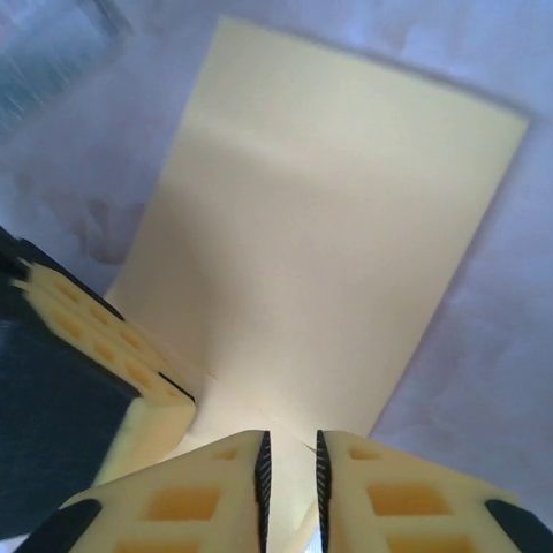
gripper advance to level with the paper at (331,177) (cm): 7
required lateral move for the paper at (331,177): right
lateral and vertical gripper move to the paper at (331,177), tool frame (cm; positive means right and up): 1, 4
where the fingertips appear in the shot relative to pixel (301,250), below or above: below
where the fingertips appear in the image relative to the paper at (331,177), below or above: below
